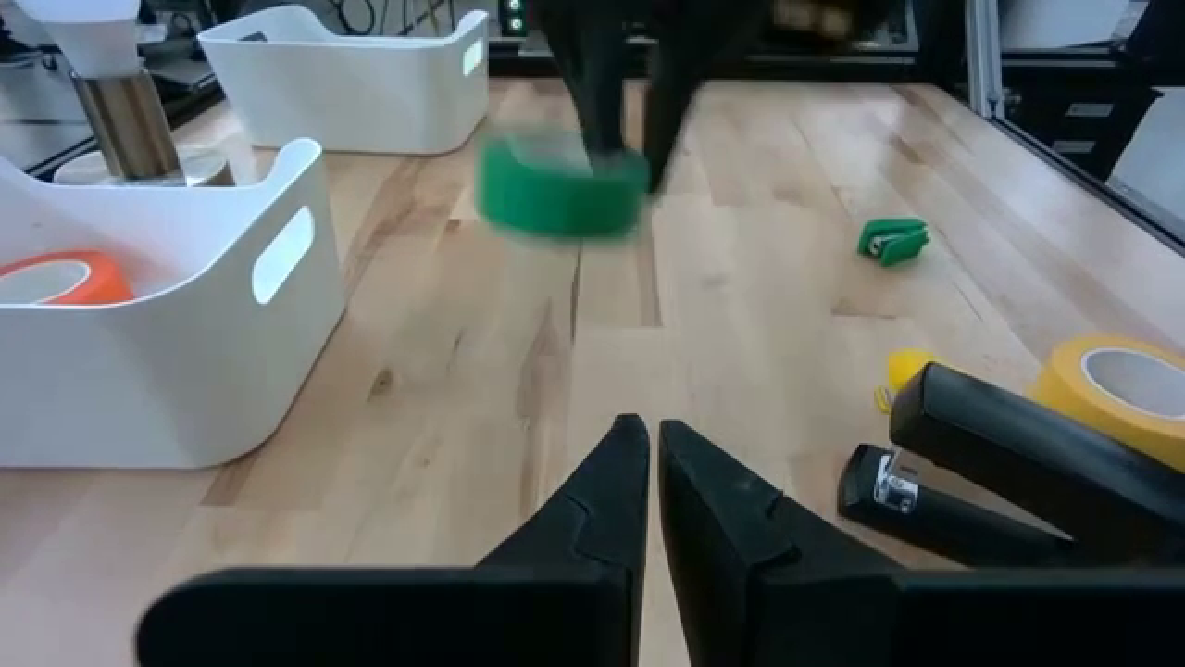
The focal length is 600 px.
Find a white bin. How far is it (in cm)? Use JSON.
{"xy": [150, 382], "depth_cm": 19.4}
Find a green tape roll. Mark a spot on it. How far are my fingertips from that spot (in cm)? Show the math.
Where the fingertips would meet: at (653, 444), depth ≈ 11.0 cm
Green tape roll: at (545, 197), depth ≈ 18.6 cm
Forward = object depth − fingertip depth = 18.6 − 11.0 = 7.6 cm
Right of the fingertips ≈ -2.6 cm
Down from the fingertips ≈ -6.3 cm
Total distance = √(forward² + right² + down²) = √(7.6² + (-2.6)² + (-6.3)²) = 10.2 cm
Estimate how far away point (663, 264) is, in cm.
35.0
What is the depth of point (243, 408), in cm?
22.1
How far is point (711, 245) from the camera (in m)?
0.37
